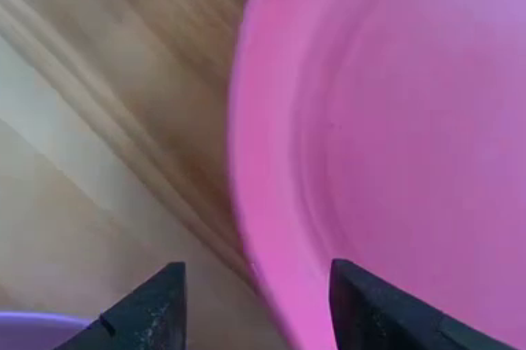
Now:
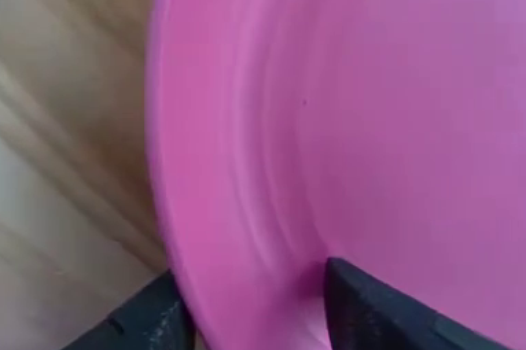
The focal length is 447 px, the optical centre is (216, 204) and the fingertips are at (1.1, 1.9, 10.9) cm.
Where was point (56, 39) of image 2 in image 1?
[150, 68]
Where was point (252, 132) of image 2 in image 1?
[294, 146]
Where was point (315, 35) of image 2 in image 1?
[343, 76]
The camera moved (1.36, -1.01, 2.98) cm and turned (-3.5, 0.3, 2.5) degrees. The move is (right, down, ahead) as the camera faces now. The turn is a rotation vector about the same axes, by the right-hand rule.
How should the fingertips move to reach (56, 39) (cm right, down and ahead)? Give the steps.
In image 1: (150, 68)
Lens distortion: small
With the camera's turn undone = (150, 68) rotated by (3.5, -0.3, -2.5) degrees = (140, 41)
Disparity in x = 140 - 56 = 84 px
Pixels from centre = 140 - 216 = -76 px
Depth = (focal length * move right - pixels from centre * move ahead) / disparity = (447 * 1.36 - (-76) * 2.98) / 84 = (607.92 - (-226.48)) / 84 = 834.4 / 84 = 9.9 cm
Right of the camera = (x - centre x) * depth / focal length = (56 - 216) * 9.9 / 447 = -3.5 cm
Down from the camera = (y - centre y) * depth / focal length = (39 - 204) * 9.9 / 447 = -3.7 cm
From the fingertips = (right, down, depth) - fingertips = (-3.5, -3.7, 9.9) - (1.1, 1.9, 10.9) = (-4.6, -5.6, -1.0) cm
Between the fingers? no
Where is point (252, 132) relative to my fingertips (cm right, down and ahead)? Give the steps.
In image 1: (294, 146)
Lens distortion: small
With the camera's turn undone = (294, 146) rotated by (3.5, -0.3, -2.5) degrees = (289, 115)
Disparity in x = 289 - 252 = 37 px
Pixels from centre = 289 - 216 = 73 px
Depth = (focal length * move right - pixels from centre * move ahead) / disparity = (447 * 1.36 - 73 * 2.98) / 37 = (607.92 - 217.54) / 37 = 390.38 / 37 = 10.6 cm
Right of the camera = (x - centre x) * depth / focal length = (252 - 216) * 10.6 / 447 = 0.9 cm
Down from the camera = (y - centre y) * depth / focal length = (132 - 204) * 10.6 / 447 = -1.7 cm
From the fingertips = (right, down, depth) - fingertips = (0.9, -1.7, 10.6) - (1.1, 1.9, 10.9) = (-0.2, -3.6, -0.3) cm
Between the fingers? no
